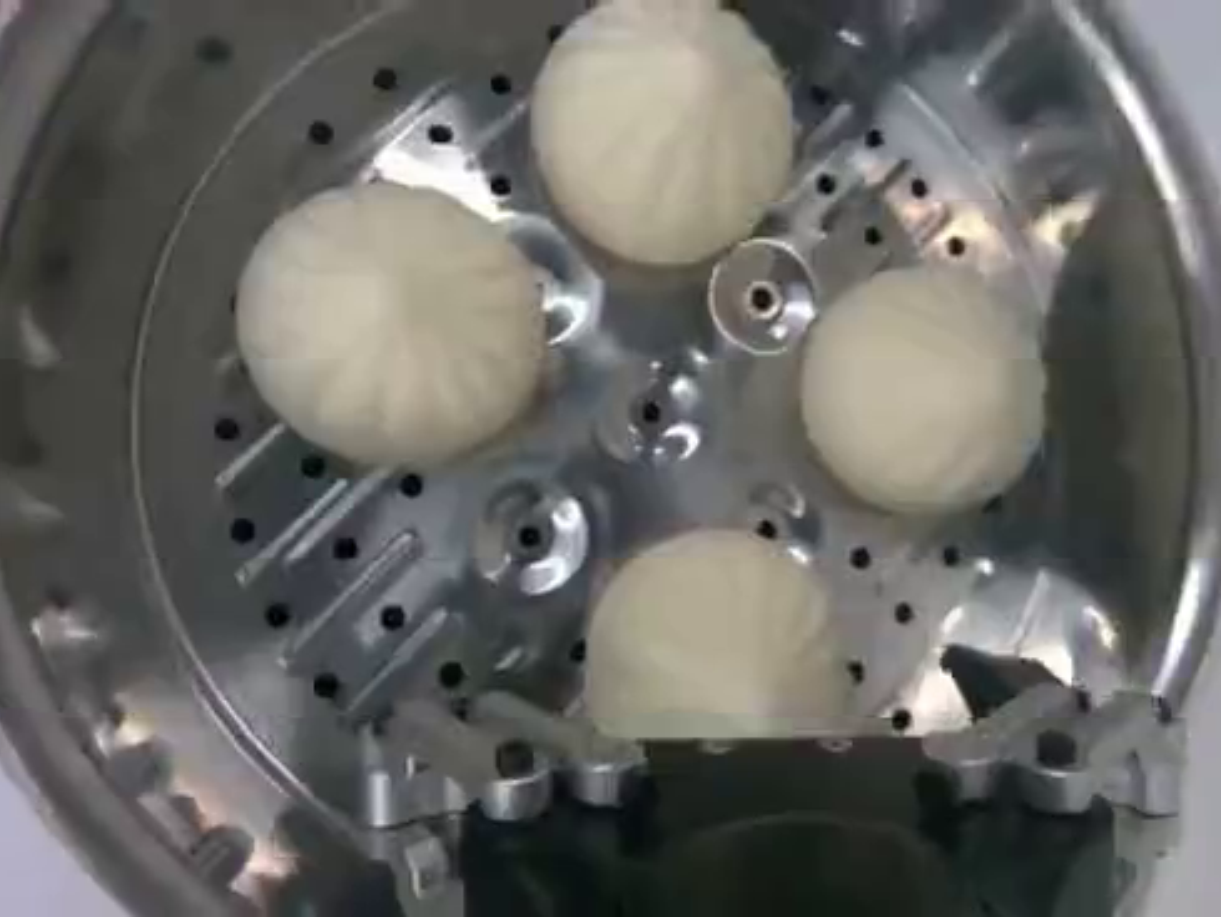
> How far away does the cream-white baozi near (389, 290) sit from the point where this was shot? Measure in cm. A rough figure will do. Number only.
19
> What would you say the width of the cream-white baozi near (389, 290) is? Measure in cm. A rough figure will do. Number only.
7
